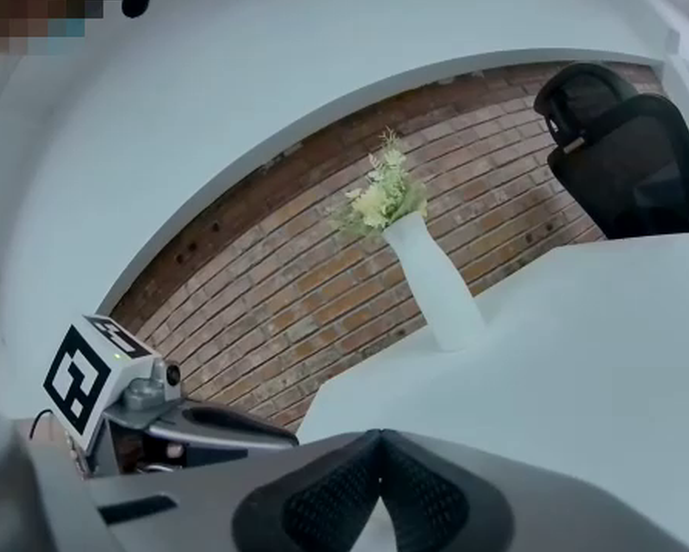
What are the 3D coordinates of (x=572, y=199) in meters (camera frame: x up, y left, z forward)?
(0.341, -0.858, 0.649)

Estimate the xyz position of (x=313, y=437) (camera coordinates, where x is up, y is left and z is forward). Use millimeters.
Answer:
(-275, 62, 348)

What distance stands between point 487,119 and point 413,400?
3.195ft

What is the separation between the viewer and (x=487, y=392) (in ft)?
0.713

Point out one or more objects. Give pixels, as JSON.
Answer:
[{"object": "table", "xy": [625, 355]}]

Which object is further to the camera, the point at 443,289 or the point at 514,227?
the point at 514,227

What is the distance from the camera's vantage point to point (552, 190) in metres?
0.664

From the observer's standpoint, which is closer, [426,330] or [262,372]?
[426,330]

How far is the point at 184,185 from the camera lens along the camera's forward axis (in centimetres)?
68.4

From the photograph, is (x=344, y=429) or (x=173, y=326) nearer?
(x=344, y=429)

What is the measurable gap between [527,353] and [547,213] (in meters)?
0.747

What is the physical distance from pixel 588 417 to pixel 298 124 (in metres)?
0.861

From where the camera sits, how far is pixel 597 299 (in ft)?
0.715

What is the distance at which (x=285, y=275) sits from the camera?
781 mm

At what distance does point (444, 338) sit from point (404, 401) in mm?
131

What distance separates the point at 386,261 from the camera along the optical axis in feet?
2.424

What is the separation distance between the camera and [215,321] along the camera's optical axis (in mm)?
815

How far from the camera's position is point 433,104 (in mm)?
732
